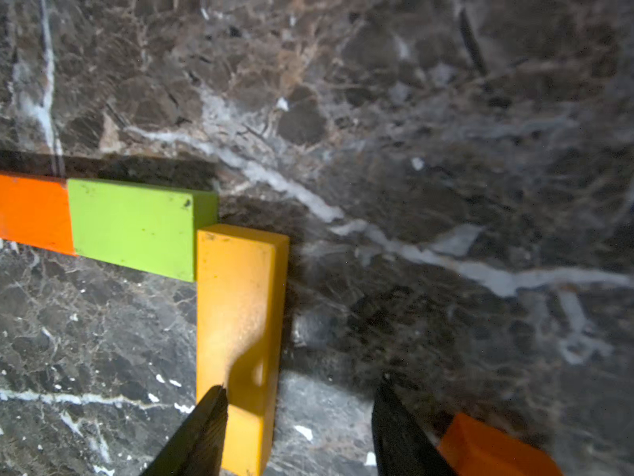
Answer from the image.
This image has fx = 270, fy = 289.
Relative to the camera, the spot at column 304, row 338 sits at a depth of 100 millimeters.
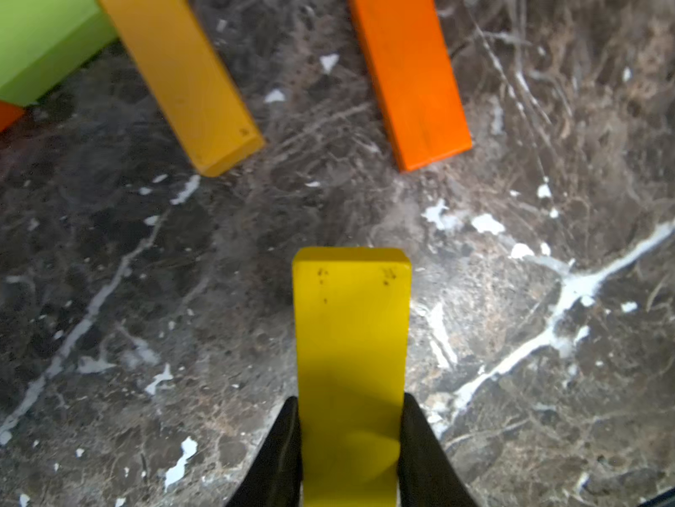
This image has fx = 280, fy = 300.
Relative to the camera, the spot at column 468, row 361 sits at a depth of 139 millimeters.
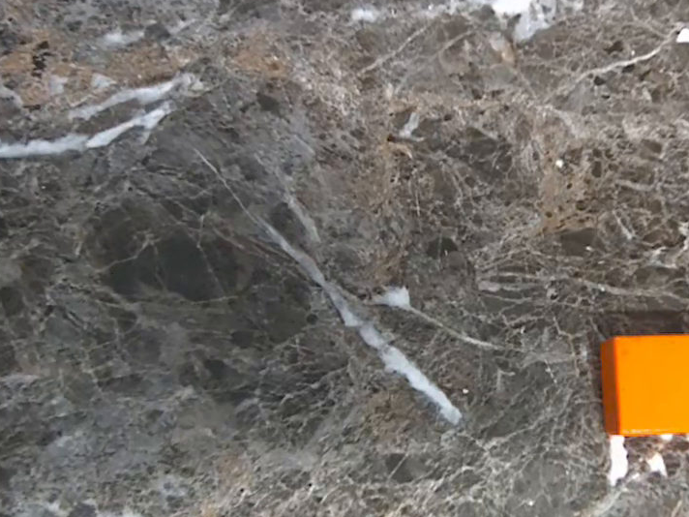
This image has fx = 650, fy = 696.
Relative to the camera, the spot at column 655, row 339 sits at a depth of 188 millimeters.
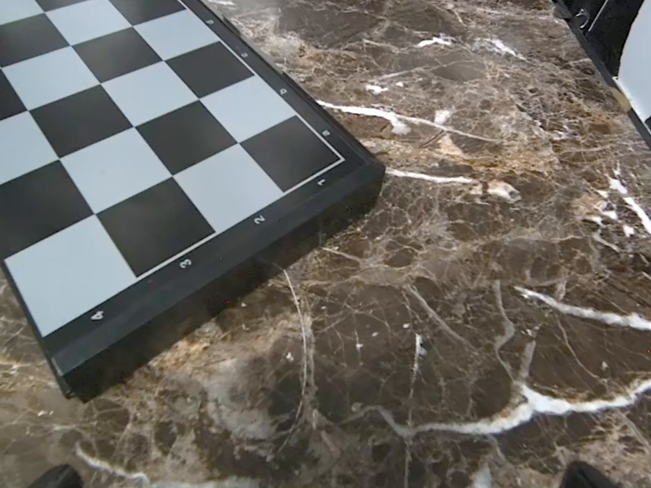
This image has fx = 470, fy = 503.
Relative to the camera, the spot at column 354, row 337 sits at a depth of 192 millimeters.
